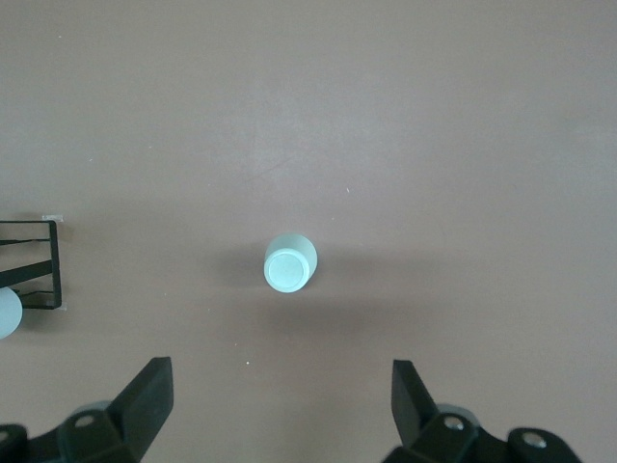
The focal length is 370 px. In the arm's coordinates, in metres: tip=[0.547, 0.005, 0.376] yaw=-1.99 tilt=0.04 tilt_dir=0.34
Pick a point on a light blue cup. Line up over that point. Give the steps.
Light blue cup: pixel (290, 265)
Going straight down, the gripper lands at: (306, 259)
Offset right in the image ≈ -0.019 m
Offset up in the image ≈ -0.006 m
Image right, in the arm's axes = (cos(yaw), sin(yaw)) = (cos(-1.99), sin(-1.99)) = (-0.407, -0.913)
Image up, in the arm's axes = (-sin(yaw), cos(yaw)) = (0.913, -0.407)
Move = offset right * image right + offset up * image up = -0.019 * (-0.407, -0.913) + (-0.006) * (0.913, -0.407) = (0.002, 0.020) m
New position = tip + move = (0.547, 0.005) + (0.002, 0.020) = (0.549, 0.025) m
Length of the move = sqrt(0.002^2 + 0.020^2) = 0.02010 m
Lined up before the move (within 0.02 m)? 0.02010 >= 0.02, so no
